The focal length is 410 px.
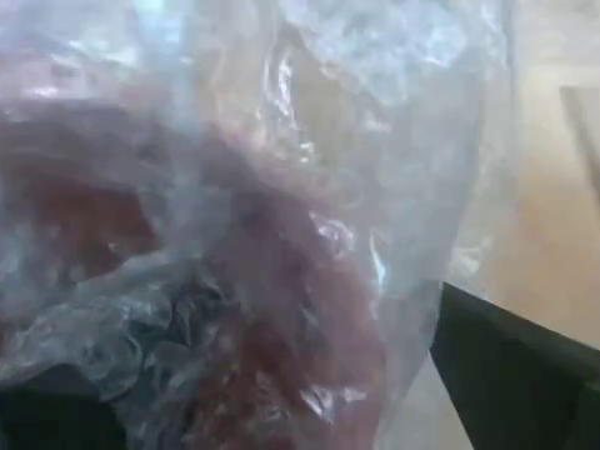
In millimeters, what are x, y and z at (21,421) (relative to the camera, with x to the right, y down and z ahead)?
(-25, 18, 35)

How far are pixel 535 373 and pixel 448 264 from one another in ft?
0.410

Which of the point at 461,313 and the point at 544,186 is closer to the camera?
the point at 461,313

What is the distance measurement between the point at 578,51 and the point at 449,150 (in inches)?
4.66

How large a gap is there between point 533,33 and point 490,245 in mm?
140

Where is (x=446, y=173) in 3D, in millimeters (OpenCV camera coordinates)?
(71, -25, 202)

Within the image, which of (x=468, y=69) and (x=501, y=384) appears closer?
(x=501, y=384)

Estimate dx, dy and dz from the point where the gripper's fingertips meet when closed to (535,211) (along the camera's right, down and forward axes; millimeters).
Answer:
(113, -26, 98)

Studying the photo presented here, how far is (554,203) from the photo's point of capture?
0.211m

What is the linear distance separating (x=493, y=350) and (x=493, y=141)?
167mm

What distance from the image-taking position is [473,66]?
22.6 cm

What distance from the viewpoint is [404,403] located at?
0.168m

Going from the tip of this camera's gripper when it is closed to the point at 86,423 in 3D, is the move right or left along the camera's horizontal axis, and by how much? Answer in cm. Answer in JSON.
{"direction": "left", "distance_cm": 3.0}

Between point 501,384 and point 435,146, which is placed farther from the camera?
point 435,146

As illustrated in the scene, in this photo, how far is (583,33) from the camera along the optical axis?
0.253 meters

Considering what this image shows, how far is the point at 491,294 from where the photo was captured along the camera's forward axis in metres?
0.190

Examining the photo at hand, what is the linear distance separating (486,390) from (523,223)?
14.8 centimetres

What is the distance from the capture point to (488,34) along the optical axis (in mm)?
239

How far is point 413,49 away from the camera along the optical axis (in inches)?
8.22

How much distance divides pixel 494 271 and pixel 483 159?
5.9 cm

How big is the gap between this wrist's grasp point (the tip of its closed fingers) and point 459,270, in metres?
0.106

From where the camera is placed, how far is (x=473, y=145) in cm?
21.3

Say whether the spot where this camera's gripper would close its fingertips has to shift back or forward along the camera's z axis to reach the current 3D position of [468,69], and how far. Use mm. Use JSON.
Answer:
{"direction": "forward", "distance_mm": 115}

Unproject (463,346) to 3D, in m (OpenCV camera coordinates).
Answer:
(0.035, 0.026, 0.088)

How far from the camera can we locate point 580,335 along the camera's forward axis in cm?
19.2
